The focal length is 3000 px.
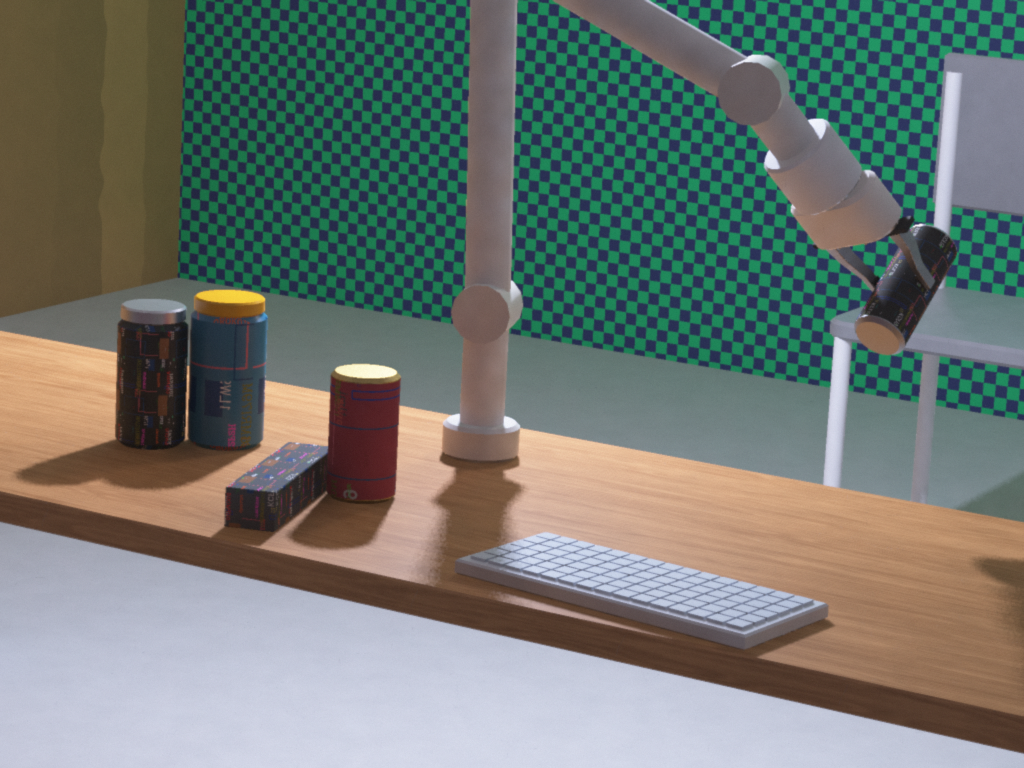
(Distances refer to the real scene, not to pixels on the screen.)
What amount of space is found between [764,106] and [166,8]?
436.1 centimetres

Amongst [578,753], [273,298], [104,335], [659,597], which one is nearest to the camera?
[659,597]

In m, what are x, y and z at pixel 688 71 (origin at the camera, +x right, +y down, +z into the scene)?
(0.165, -0.293, 2.812)

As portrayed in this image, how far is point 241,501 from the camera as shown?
2.719 metres

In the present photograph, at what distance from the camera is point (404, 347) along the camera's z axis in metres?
6.524

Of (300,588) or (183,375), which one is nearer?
(300,588)

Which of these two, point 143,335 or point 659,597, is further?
point 143,335

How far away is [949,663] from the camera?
2440mm

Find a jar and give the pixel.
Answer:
(227, 370)

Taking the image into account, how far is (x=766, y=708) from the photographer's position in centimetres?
426.6

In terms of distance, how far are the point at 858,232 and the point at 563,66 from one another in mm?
3750

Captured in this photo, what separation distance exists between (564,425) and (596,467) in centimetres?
287.7

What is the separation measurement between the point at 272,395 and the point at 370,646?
126.1cm

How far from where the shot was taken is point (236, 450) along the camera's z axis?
9.854ft

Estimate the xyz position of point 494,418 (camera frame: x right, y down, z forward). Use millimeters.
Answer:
(-18, 35, 3012)

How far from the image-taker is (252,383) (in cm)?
299.1

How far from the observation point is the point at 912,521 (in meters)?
2.871

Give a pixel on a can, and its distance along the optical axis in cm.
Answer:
(363, 434), 280.9 cm

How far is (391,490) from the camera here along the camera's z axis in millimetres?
2840
